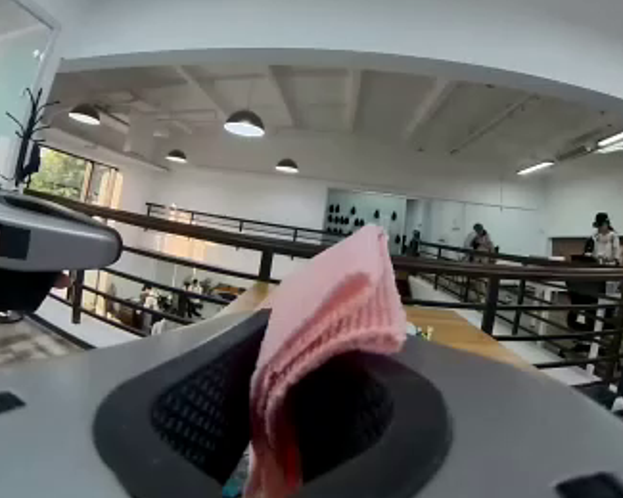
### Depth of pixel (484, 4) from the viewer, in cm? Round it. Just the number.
129

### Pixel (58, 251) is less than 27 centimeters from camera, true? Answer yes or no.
Yes.

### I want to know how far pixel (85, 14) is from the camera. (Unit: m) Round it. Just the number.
1.50

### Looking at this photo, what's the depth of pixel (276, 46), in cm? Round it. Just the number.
141

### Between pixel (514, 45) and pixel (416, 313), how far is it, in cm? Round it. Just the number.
166

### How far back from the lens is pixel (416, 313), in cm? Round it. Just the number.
134

